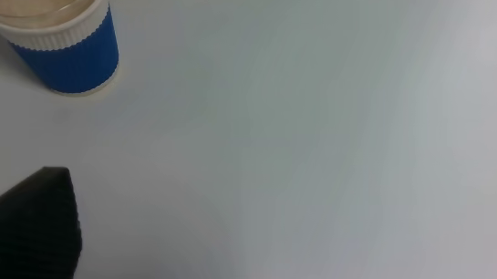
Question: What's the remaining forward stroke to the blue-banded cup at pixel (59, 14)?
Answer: approx. 20.3 cm

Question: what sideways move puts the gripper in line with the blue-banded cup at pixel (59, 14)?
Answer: left: 13.3 cm

